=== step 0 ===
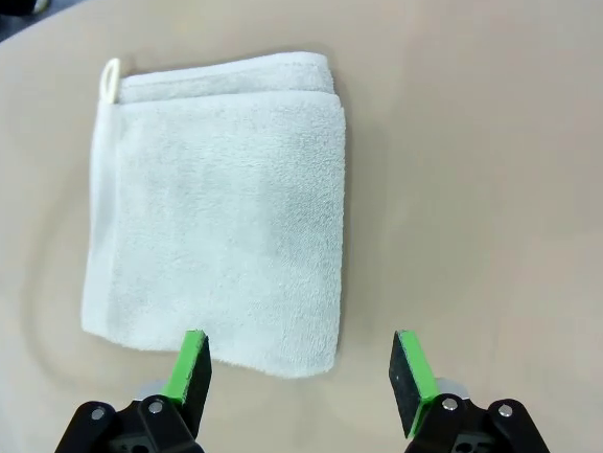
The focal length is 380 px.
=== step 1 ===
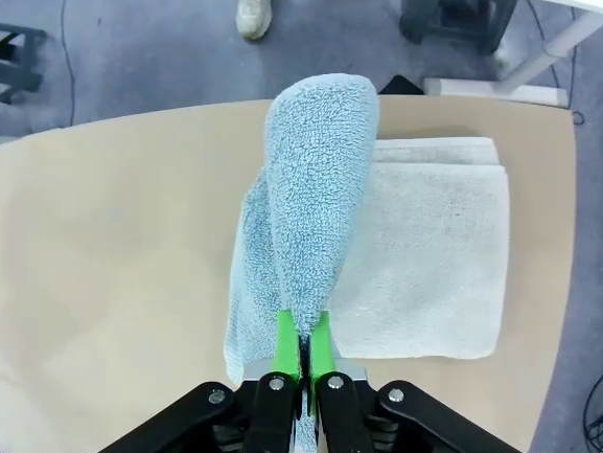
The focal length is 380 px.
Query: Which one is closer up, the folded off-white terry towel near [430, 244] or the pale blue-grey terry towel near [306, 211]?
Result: The pale blue-grey terry towel is the nearer one.
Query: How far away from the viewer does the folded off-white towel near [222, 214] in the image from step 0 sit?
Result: Depth: 240 mm.
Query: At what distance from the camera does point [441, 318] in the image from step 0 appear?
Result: Depth: 222 mm.
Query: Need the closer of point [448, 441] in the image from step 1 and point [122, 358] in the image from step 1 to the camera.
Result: The nearer one is point [448, 441] in the image from step 1.
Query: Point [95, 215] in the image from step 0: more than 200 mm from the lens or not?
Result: yes
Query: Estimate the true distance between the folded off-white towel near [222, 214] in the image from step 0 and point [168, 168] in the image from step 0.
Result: 49 mm
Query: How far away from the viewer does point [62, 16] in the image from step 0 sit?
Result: About 244 mm from the camera.
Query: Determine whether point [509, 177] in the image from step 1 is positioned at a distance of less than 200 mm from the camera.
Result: no
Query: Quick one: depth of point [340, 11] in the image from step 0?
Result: Its depth is about 204 mm.
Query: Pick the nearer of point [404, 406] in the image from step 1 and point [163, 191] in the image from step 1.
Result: Point [404, 406] in the image from step 1.
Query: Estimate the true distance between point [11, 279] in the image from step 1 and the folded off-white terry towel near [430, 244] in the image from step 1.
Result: They're about 545 mm apart.
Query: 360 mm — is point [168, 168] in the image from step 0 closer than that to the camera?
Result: yes
